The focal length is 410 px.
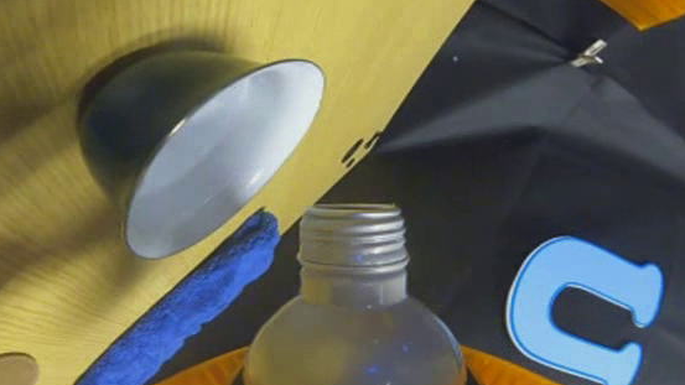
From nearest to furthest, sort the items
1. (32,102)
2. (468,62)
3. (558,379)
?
(32,102)
(558,379)
(468,62)

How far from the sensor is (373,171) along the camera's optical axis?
65.9 cm

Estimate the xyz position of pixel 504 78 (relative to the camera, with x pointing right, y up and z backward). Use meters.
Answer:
(0.279, 0.227, -0.611)

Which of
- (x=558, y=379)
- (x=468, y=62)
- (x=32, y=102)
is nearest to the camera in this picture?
(x=32, y=102)

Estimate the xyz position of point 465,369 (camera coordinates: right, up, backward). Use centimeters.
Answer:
(3.7, -6.1, -10.3)

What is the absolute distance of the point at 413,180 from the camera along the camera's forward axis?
2.084 feet

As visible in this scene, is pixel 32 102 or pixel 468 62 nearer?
pixel 32 102

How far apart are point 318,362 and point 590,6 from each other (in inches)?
32.34

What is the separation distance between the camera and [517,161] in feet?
1.919

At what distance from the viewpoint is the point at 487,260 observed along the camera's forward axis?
564 mm

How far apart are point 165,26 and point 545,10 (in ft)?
2.452

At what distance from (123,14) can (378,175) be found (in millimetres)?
578

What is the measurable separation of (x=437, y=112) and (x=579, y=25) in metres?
0.350

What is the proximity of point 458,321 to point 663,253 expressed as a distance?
1.446ft

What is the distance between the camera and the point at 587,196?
0.558 metres

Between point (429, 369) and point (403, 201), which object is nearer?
point (429, 369)

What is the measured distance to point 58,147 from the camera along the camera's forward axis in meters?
0.106

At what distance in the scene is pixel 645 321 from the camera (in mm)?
501

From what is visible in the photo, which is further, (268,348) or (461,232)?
(461,232)

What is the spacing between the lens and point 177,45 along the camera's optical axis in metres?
0.126

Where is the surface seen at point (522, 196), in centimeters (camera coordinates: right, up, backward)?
(28.3, -0.5, -57.2)

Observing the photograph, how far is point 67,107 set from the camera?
98mm

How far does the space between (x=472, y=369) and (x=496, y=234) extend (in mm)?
502
